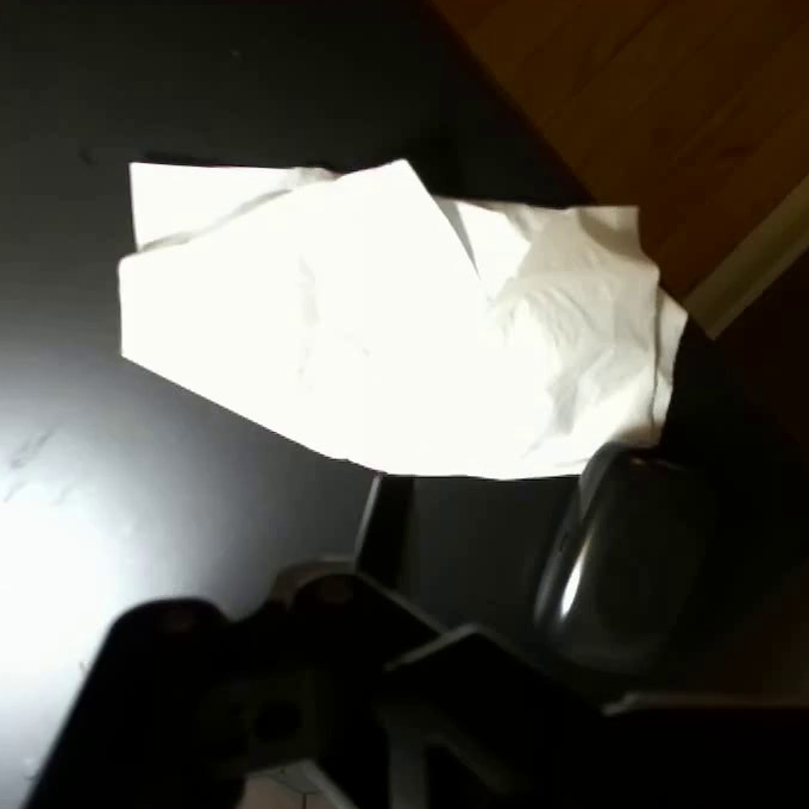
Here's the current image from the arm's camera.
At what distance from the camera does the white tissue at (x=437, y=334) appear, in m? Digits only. 0.321
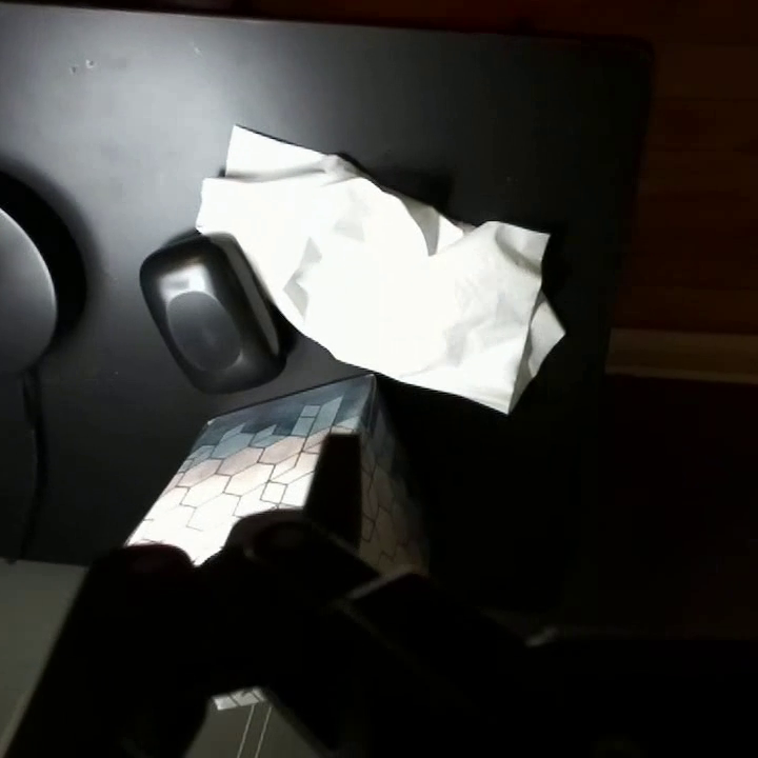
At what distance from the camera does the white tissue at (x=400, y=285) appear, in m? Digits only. 0.417
